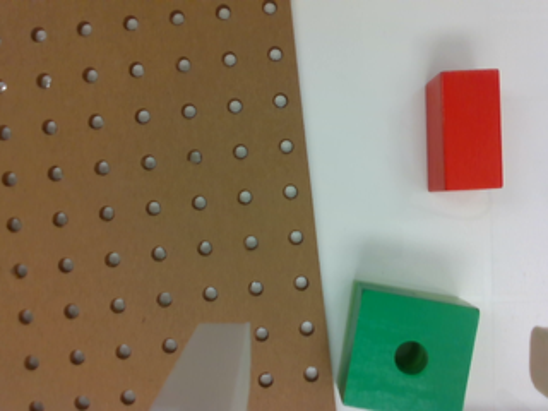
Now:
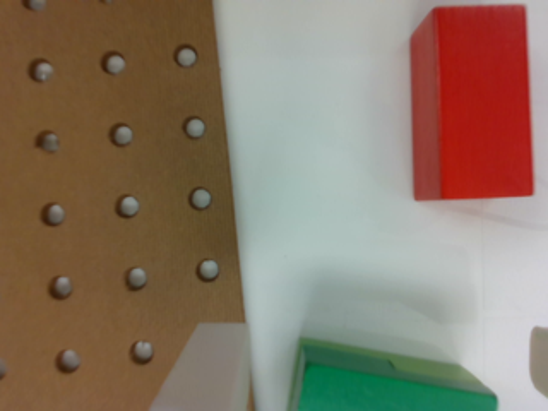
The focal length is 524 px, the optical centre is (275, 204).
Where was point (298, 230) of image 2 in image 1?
[349, 211]
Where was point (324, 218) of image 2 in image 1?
[364, 204]
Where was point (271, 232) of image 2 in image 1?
[334, 212]
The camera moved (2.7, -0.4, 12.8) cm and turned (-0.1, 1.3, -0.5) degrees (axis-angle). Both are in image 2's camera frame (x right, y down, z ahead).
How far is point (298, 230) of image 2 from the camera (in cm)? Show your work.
In image 1: (349, 211)
Lens distortion: small
With the camera's turn undone = (349, 211) rotated by (0.1, -1.3, 0.5) degrees = (337, 211)
Shift in x = 337 - 298 = 39 px
Pixels from centre = 337 - 275 = 62 px
Depth = (focal length · move right - pixels from centre · move ahead) / shift = (524 · 2.7 - 62 · 12.8) / 39 = (1414.8 - 793.6) / 39 = 621.2 / 39 = 15.9 cm
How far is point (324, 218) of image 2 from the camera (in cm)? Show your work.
In image 1: (364, 204)
Lens distortion: small
With the camera's turn undone = (364, 204) rotated by (0.1, -1.3, 0.5) degrees = (352, 204)
Shift in x = 352 - 324 = 28 px
Pixels from centre = 352 - 275 = 77 px
Depth = (focal length · move right - pixels from centre · move ahead) / shift = (524 · 2.7 - 77 · 12.8) / 28 = (1414.8 - 985.6) / 28 = 429.2 / 28 = 15.3 cm
